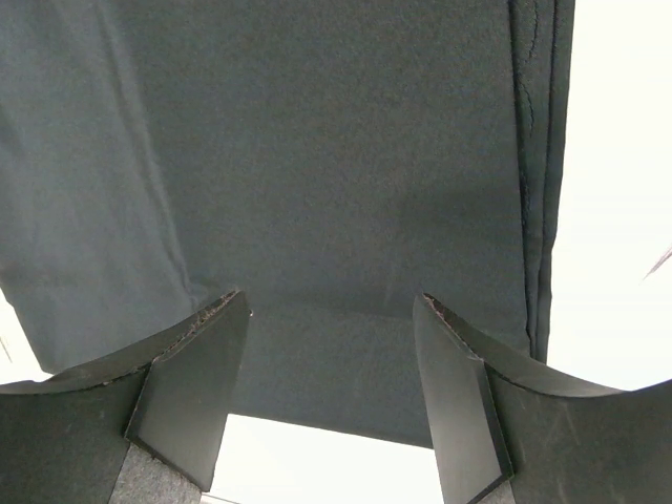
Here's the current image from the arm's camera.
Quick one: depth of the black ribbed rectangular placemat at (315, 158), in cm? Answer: Close to 23.5 cm.
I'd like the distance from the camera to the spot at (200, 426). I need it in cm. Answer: It's about 10.3 cm away.
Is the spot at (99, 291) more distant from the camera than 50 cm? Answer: no
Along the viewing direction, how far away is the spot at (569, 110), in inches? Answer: I'd estimate 7.3 in.
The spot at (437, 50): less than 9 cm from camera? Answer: no
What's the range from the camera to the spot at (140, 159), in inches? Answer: Approximately 11.0 in.
